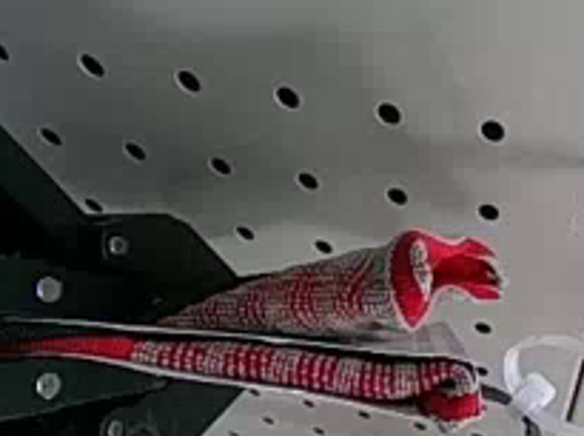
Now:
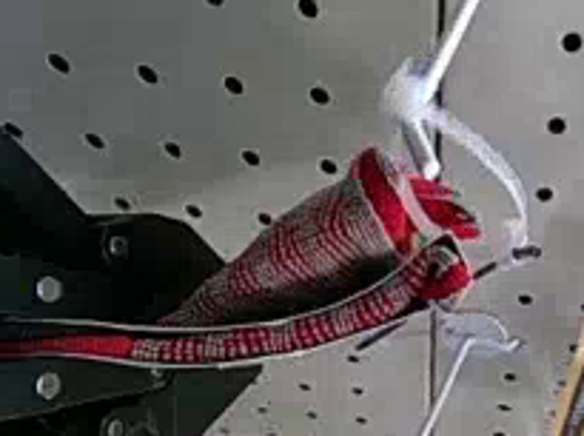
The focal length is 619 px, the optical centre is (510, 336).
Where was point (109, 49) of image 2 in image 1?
[294, 224]
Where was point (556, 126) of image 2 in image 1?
out of view
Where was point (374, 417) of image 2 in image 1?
out of view
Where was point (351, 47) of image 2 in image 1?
[528, 243]
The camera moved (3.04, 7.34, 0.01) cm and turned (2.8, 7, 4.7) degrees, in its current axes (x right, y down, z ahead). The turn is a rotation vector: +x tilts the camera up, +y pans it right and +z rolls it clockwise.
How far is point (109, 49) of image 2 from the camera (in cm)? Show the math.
In image 1: (294, 224)
Lens distortion: small
With the camera's turn undone = (294, 224) rotated by (-2.8, -7, -4.7) degrees = (199, 272)
Shift in y = 272 - 49 = 223 px
Pixels from centre = 272 - 336 = -64 px
Depth = (focal length * move down - pixels from centre * move ahead) / shift = (619 * 7.34 - (-64) * 0.01) / 223 = (4543.46 - (-0.64)) / 223 = 4544.1 / 223 = 20.4 cm
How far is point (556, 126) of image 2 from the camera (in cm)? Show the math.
In image 1: out of view, so can't triangulate
Depth by eye ~ 21.6 cm
